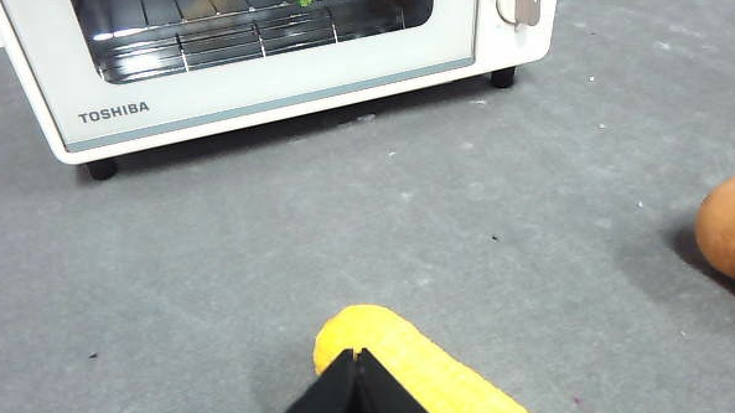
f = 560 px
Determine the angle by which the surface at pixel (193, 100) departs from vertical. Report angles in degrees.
Approx. 2 degrees.

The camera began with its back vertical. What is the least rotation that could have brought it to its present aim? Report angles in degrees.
Approx. 35 degrees.

